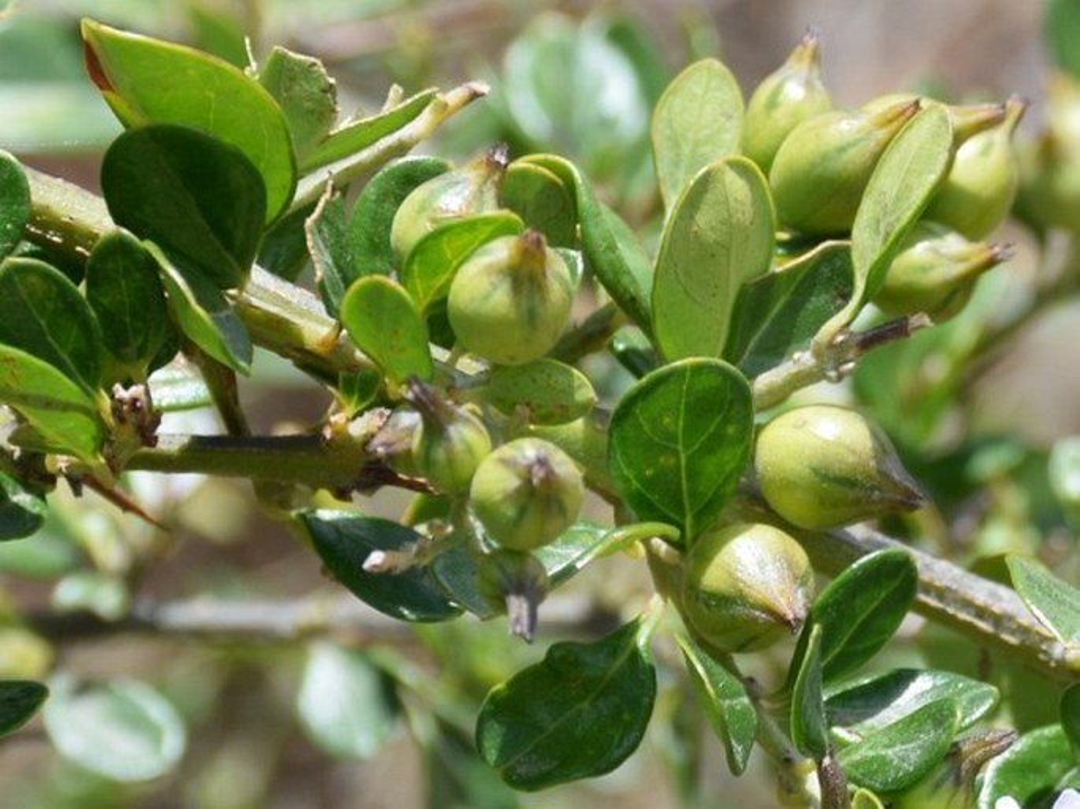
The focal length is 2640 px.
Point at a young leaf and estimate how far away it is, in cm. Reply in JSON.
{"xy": [194, 103], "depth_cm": 19.6}
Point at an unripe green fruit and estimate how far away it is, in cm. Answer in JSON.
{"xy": [830, 469], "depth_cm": 20.0}
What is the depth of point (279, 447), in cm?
20.7
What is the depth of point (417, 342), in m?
0.19
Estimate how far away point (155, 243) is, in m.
0.20
